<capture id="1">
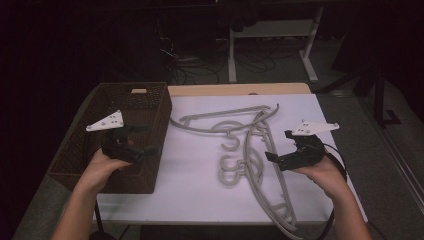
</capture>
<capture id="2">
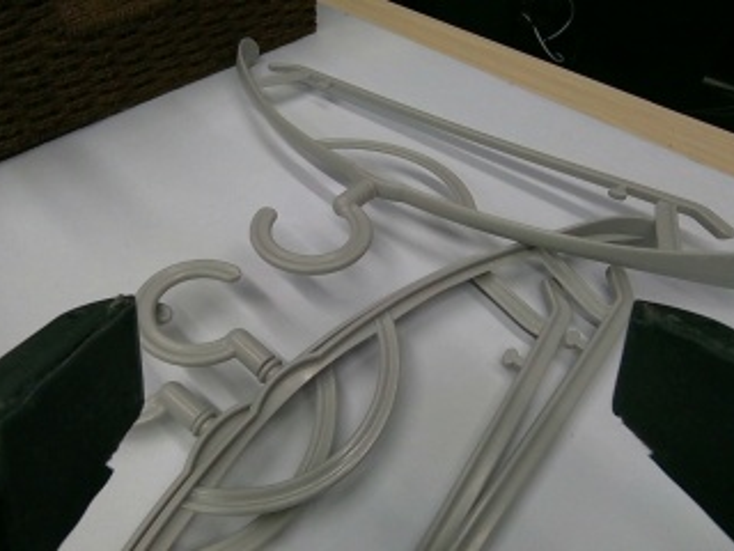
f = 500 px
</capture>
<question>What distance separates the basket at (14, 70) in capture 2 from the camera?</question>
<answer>Maybe 31.1 cm.</answer>
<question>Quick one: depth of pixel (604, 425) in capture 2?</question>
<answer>I'd estimate 23.4 cm.</answer>
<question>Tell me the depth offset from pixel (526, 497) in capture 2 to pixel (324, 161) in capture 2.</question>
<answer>13.6 cm, approximately.</answer>
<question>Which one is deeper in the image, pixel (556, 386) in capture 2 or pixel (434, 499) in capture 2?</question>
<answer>Pixel (556, 386) in capture 2 is farther.</answer>
